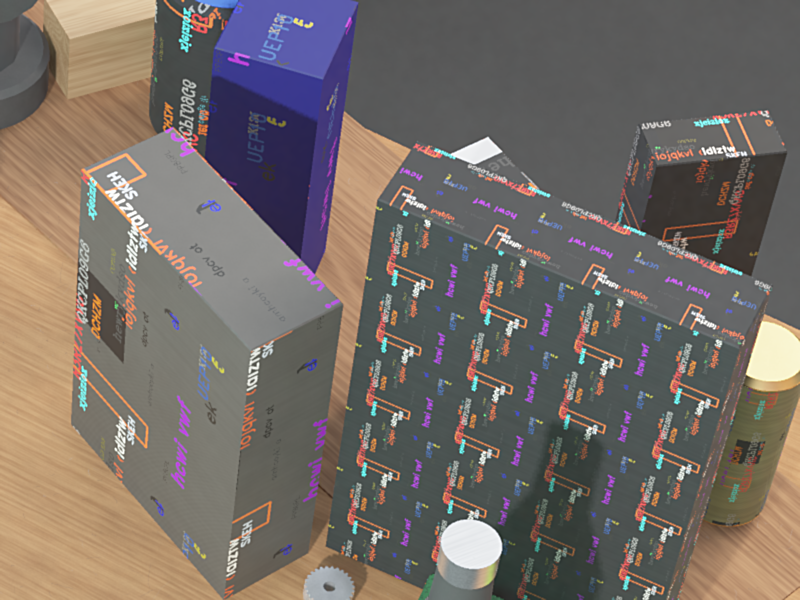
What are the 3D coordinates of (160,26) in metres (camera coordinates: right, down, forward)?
(-0.151, -0.172, 1.882)

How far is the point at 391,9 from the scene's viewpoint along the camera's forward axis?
3268mm

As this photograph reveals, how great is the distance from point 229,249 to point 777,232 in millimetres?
1584

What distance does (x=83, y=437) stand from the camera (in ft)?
5.837

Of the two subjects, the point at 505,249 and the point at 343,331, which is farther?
the point at 343,331

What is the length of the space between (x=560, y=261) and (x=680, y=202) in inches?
10.80

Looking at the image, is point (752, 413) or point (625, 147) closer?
point (752, 413)

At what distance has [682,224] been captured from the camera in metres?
1.784

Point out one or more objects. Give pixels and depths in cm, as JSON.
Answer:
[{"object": "gear", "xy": [327, 583], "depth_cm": 172.0}]

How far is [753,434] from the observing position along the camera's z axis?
1717 mm

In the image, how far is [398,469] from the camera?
5.465 feet

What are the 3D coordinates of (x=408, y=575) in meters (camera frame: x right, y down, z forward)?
(0.005, 0.159, 1.727)

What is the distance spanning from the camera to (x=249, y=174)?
1.768 metres

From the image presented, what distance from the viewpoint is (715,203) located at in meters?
1.777

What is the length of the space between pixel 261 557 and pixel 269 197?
220mm

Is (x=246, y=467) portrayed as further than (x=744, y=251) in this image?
No

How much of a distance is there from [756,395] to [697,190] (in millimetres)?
141

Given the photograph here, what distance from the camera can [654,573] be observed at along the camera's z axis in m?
1.630
